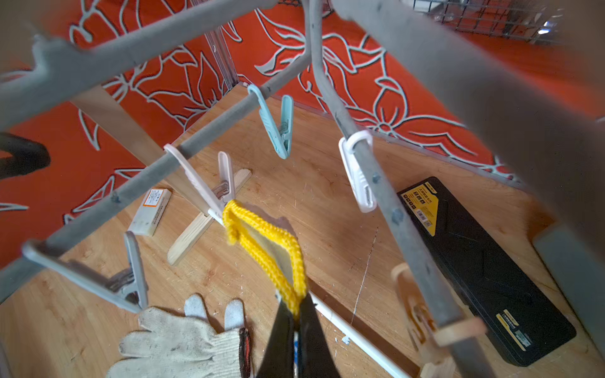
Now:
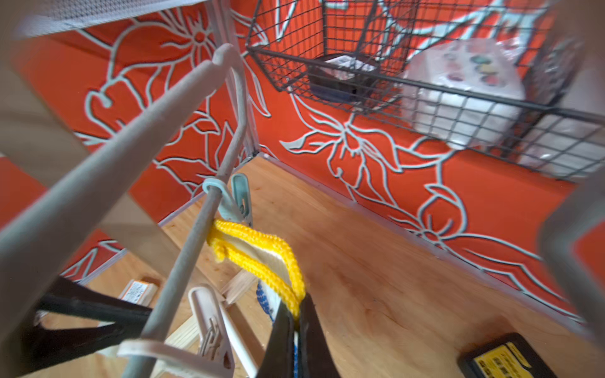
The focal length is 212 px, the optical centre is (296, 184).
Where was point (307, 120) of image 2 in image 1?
[274, 37]
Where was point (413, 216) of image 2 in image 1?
[370, 113]
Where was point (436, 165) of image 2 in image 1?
[380, 59]
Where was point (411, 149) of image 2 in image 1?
[360, 48]
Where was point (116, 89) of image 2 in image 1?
[93, 22]
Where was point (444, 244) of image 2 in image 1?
[394, 132]
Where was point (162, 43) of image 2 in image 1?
out of view
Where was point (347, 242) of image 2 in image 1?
[317, 141]
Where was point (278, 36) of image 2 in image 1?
out of view
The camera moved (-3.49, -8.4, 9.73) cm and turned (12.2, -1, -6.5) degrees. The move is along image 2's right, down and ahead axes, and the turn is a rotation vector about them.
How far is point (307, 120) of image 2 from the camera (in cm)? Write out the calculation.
In image 1: (274, 37)
Lens distortion: small, but non-square pixels can throw off triangulation
Depth by eye ≈ 46.2 cm
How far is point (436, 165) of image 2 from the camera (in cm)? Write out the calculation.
In image 1: (380, 59)
Lens distortion: small, but non-square pixels can throw off triangulation
Depth by eye ≈ 33.1 cm
